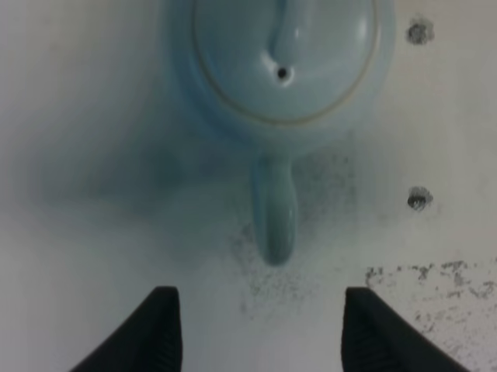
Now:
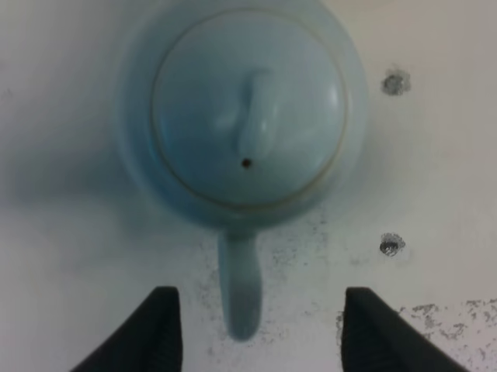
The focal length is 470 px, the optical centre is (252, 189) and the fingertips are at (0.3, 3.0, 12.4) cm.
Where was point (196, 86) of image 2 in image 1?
out of view
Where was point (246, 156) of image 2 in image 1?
[281, 65]
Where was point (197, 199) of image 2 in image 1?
[234, 115]
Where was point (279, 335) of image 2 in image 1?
[310, 292]
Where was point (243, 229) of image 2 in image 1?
[277, 150]
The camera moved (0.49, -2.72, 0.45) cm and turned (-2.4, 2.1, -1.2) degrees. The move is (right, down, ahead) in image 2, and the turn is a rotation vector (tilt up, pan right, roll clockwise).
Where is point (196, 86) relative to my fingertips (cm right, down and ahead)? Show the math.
In image 1: out of view, so can't triangulate
Depth ≈ 10.8 cm
Right of the camera = (x − centre x) × depth / focal length = (196 − 252) × 10.8 / 470 = -1.3 cm
Down from the camera = (y − centre y) × depth / focal length = (86 − 189) × 10.8 / 470 = -2.4 cm
From the fingertips = (right, down, depth) − fingertips = (-1.3, -2.4, 10.8) − (0.3, 3.0, 12.4) = (-1.6, -5.4, -1.6) cm
Would the fingertips close on that exact spot? no
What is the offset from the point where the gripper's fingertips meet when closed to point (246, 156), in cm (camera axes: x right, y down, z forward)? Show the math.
In image 1: (281, 65)
Lens distortion: small
With the camera's turn undone = (281, 65) rotated by (2.4, -2.1, 1.2) degrees = (267, 44)
Parallax in y = 44 − 156 = -112 px
Pixels from centre = 44 − 189 = -145 px
Depth = (focal length × move down − pixels from centre × move ahead) / parallax = (470 × (-2.72) − (-145) × 0.45) / (-112) = (-1278.4 − (-65.25)) / (-112) = -1213.15 / (-112) = 10.8 cm
Right of the camera = (x − centre x) × depth / focal length = (246 − 252) × 10.8 / 470 = -0.1 cm
Down from the camera = (y − centre y) × depth / focal length = (156 − 189) × 10.8 / 470 = -0.8 cm
From the fingertips = (right, down, depth) − fingertips = (-0.1, -0.8, 10.8) − (0.3, 3.0, 12.4) = (-0.4, -3.8, -1.6) cm
Would the fingertips close on that exact spot? no
